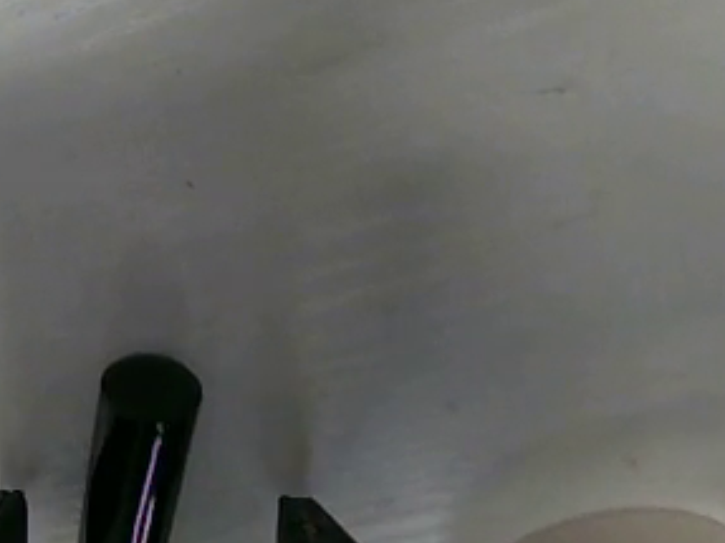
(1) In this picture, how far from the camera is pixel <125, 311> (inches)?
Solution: Around 4.9 in.
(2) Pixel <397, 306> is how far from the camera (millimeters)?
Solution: Around 128 mm.
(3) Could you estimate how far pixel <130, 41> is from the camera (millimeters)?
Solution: Around 104 mm.
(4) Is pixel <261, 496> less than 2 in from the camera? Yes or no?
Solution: No.
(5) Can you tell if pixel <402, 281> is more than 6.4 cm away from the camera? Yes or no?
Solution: Yes.
